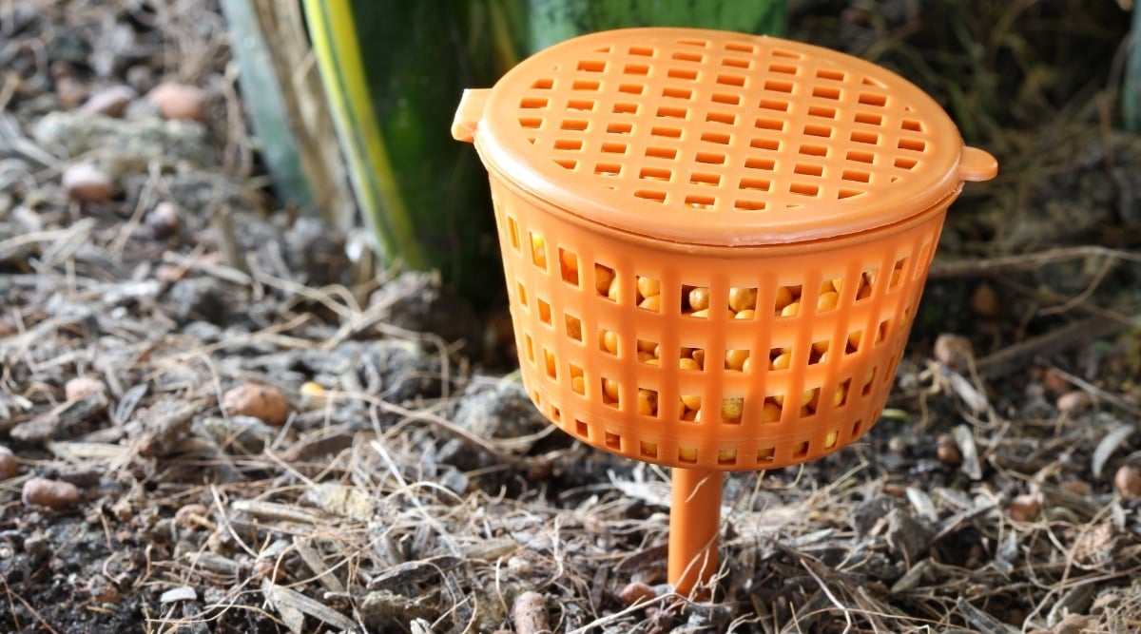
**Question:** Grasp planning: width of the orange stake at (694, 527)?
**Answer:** 0.5 cm

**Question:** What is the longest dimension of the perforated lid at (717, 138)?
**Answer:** 4.7 cm

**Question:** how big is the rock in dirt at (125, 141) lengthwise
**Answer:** 2.5 cm

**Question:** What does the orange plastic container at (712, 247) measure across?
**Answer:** 4.7 cm

